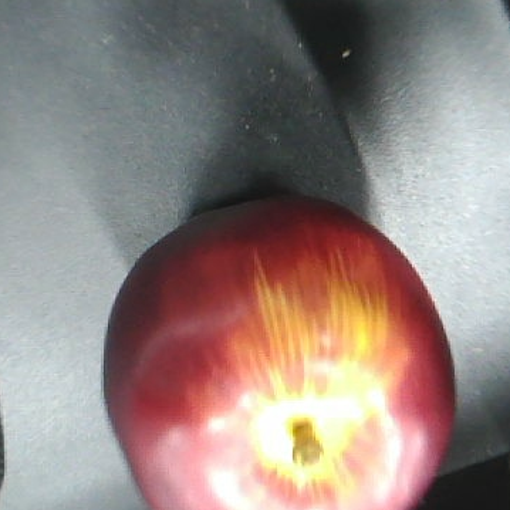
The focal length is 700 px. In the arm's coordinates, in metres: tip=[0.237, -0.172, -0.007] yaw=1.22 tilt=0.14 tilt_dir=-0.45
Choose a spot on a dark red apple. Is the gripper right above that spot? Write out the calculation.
Dark red apple: at (281, 378)
Where the gripper would land: (261, 414)
Gap right in the image ≈ 0.003 m
Gap up in the image ≈ 0.005 m
Image right, in the arm's axes = (cos(yaw), sin(yaw)) = (cos(1.22), sin(1.22)) = (0.344, 0.939)
Image up, in the arm's axes = (-sin(yaw), cos(yaw)) = (-0.939, 0.344)
Move = gap right · image right + gap up · image up = 0.003 · (0.344, 0.939) + 0.005 · (-0.939, 0.344) = (-0.004, 0.005) m
New position = tip + move = (0.237, -0.172) + (-0.004, 0.005) = (0.233, -0.167) m
Distance to move = √((-0.004)² + 0.005²) = 0.006 m
Lined up (within 0.02 m)? 0.006 < 0.02, so yes
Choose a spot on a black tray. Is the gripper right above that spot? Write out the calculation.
Black tray: at (16, 144)
Where the gripper would land: (261, 414)
Gap right in the image ≈ -0.063 m
Gap up in the image ≈ 0.020 m
Image right, in the arm's axes = (cos(yaw), sin(yaw)) = (cos(1.22), sin(1.22)) = (0.344, 0.939)
Image up, in the arm's axes = (-sin(yaw), cos(yaw)) = (-0.939, 0.344)
Move = gap right · image right + gap up · image up = -0.063 · (0.344, 0.939) + 0.020 · (-0.939, 0.344) = (-0.040, -0.052) m
New position = tip + move = (0.237, -0.172) + (-0.040, -0.052) = (0.197, -0.224) m
Distance to move = √((-0.040)² + (-0.052)²) = 0.066 m
Lined up (within 0.02 m)? 0.066 ≥ 0.02, so no
